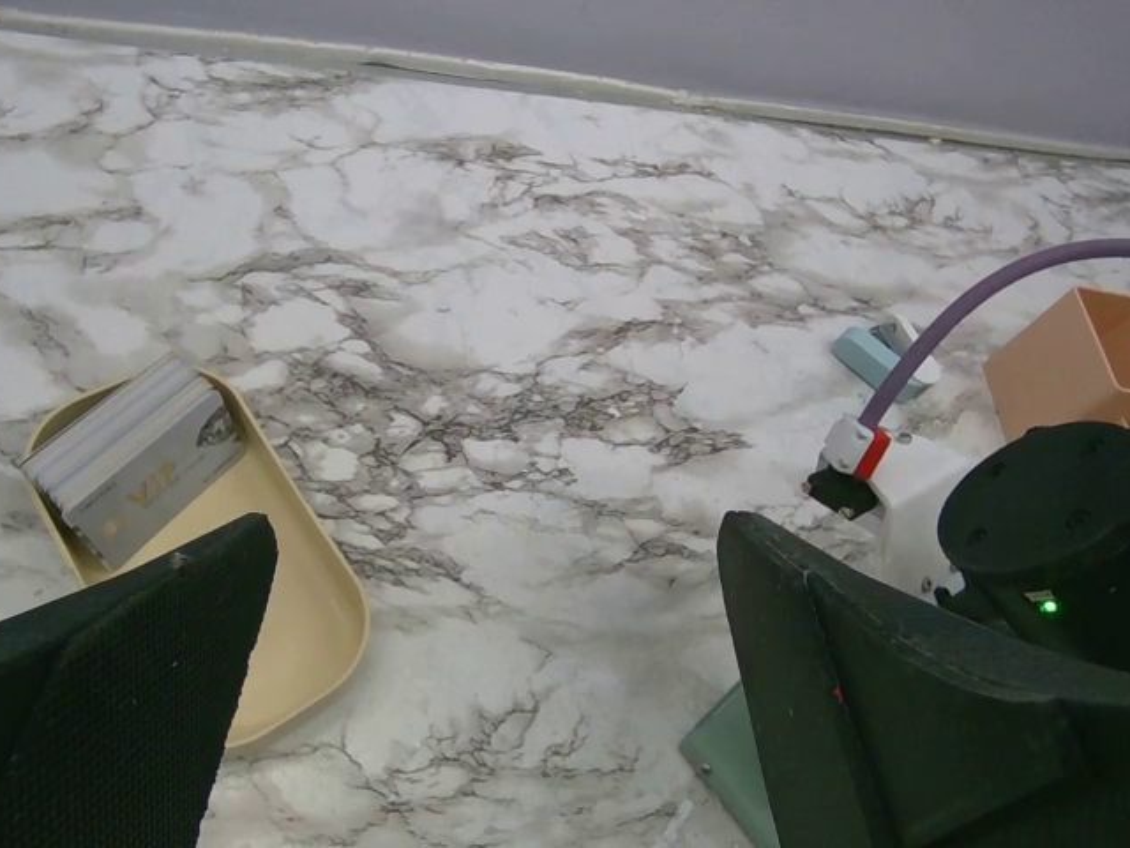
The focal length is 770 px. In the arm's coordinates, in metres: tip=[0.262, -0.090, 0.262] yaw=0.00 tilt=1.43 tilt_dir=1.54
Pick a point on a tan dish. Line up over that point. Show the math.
Tan dish: at (315, 628)
Going straight down, the gripper lands at: (411, 747)
Offset right in the image ≈ -0.051 m
Offset up in the image ≈ 0.054 m
Image right, in the arm's axes = (cos(yaw), sin(yaw)) = (cos(0.00), sin(0.00)) = (1.000, 0.000)
Image up, in the arm's axes = (-sin(yaw), cos(yaw)) = (0.000, 1.000)
Move = offset right · image right + offset up · image up = -0.051 · (1.000, 0.000) + 0.054 · (0.000, 1.000) = (-0.051, 0.054) m
Target = tip + move = (0.262, -0.090) + (-0.051, 0.054) = (0.211, -0.036) m
Length of the move = √((-0.051)² + 0.054²) = 0.074 m
Lined up before moving (within 0.02 m)? 0.074 ≥ 0.02, so no
